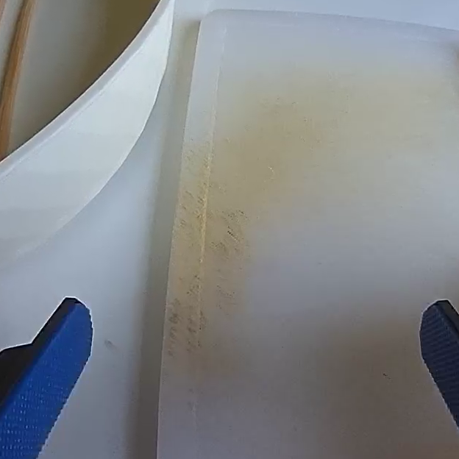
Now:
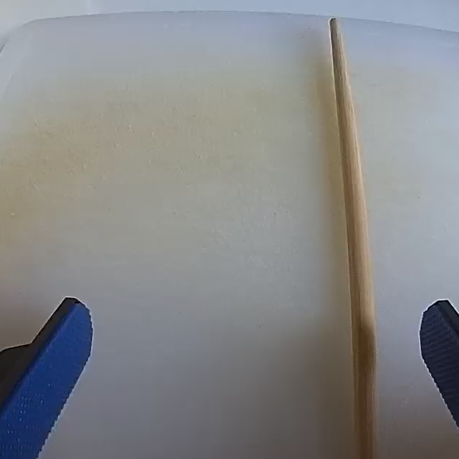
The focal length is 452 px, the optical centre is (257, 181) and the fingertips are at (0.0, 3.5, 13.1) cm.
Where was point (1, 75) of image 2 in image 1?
[211, 55]
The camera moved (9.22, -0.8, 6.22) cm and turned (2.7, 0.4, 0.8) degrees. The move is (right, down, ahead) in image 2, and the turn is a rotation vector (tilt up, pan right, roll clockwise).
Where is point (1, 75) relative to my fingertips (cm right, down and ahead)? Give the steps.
Same point in image 1: (211, 55)
Lens distortion: too large to triangulate
Estimated depth ≈ 18.5 cm
Right of the camera ≈ -12.1 cm
Down from the camera ≈ -5.0 cm
From the fingertips = (right, down, depth) − fingertips = (-12.1, -5.0, 18.5) − (0.0, 3.5, 13.1) = (-12.1, -8.5, 5.4) cm
Would closing now pinch that exact spot? no
